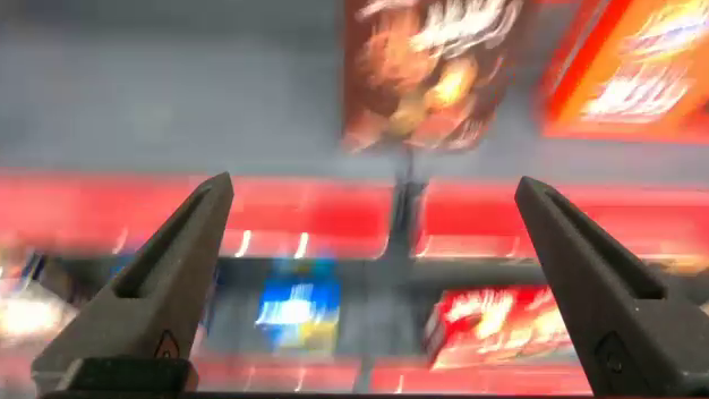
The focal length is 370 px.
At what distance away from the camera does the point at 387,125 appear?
0.699 ft

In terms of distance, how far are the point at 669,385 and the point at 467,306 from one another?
42.3 centimetres

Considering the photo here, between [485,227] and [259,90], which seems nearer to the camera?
[485,227]

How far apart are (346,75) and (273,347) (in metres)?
0.463

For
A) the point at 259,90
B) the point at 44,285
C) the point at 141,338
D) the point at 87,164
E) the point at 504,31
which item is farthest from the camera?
the point at 44,285

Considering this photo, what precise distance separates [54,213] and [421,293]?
489mm

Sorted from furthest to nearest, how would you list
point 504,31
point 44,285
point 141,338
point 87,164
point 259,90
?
point 44,285, point 259,90, point 87,164, point 504,31, point 141,338

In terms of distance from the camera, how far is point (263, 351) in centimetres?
53.6

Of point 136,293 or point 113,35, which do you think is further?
point 113,35

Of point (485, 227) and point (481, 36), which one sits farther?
point (485, 227)

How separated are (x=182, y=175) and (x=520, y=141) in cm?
20.5

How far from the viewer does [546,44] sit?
0.298 meters

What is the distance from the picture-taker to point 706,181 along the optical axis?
214 millimetres

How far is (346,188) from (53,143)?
0.607ft

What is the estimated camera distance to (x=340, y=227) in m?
0.220

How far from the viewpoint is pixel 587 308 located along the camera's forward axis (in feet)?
0.288

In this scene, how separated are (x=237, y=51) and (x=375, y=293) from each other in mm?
418

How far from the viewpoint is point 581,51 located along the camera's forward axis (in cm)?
20.8

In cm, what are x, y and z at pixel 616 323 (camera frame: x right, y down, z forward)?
(5.5, 2.6, 7.8)

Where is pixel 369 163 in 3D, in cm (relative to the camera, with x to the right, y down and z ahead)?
(0.9, -2.1, 22.1)

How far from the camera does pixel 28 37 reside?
0.293m

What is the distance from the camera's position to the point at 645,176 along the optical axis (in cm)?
21.7

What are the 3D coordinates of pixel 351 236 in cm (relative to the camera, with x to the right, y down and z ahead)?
(-0.2, 2.2, 22.4)
